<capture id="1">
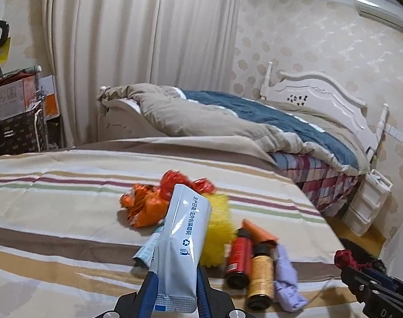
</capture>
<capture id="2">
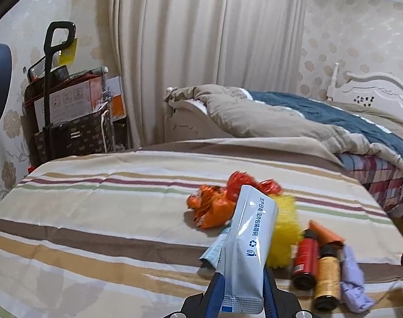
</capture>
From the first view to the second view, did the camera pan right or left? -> left
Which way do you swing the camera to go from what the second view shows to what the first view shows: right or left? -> right
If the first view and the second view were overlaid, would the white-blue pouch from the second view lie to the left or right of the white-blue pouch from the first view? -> right
